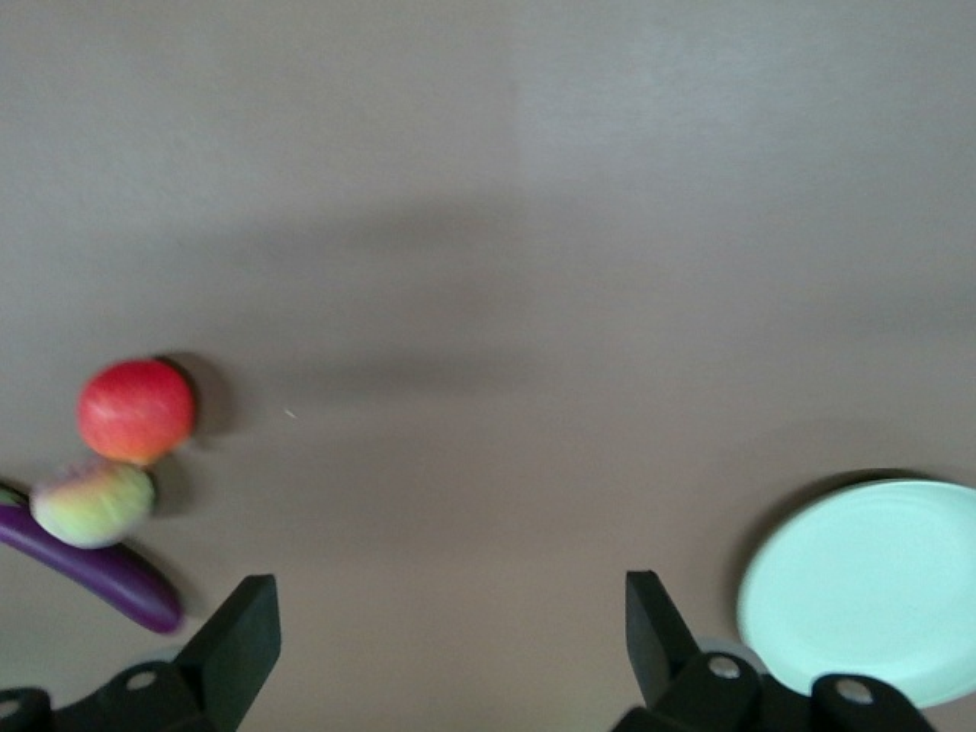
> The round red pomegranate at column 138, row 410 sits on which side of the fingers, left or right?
Left.
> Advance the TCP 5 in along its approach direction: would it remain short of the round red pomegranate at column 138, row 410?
Yep.
